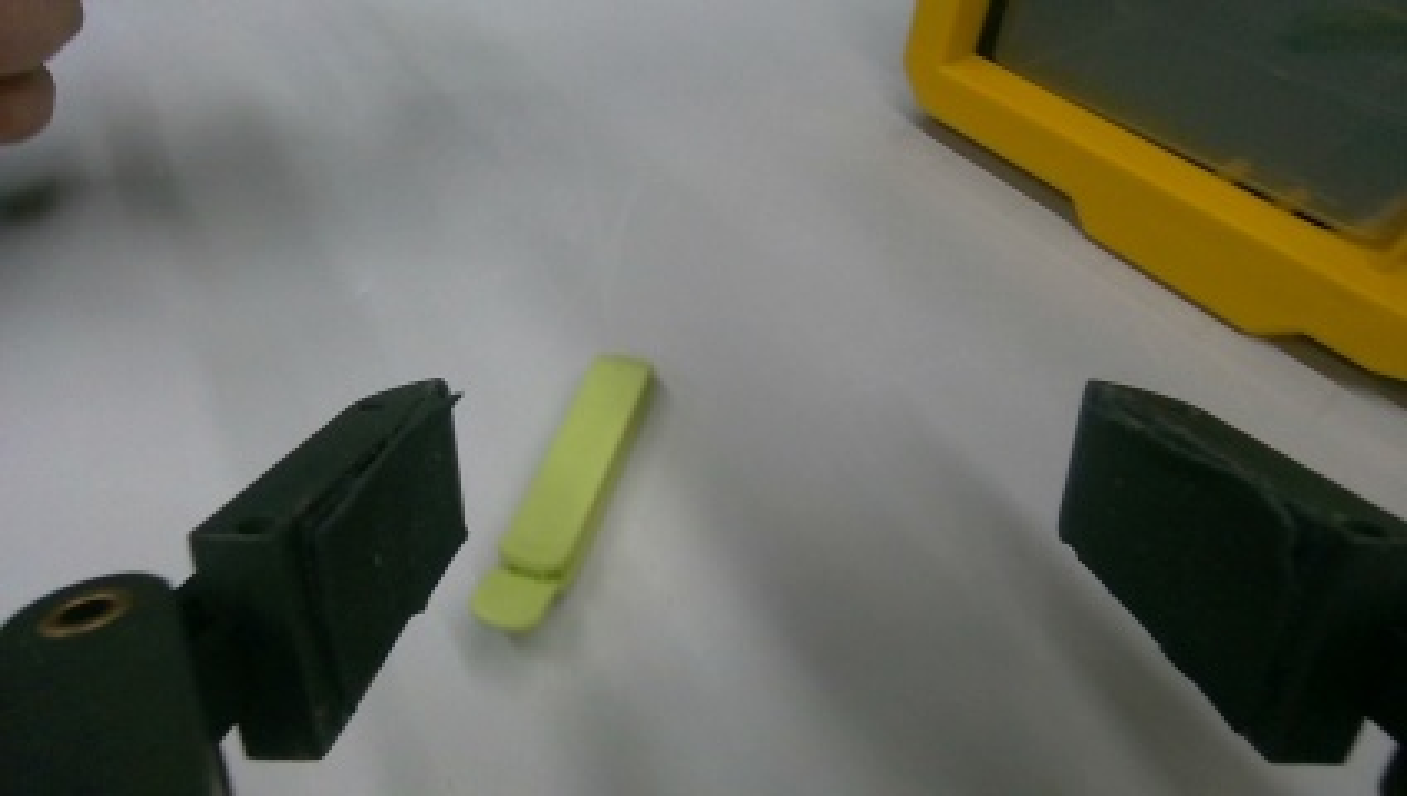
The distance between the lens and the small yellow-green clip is 13.2 centimetres.
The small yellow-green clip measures 1.4 centimetres across.
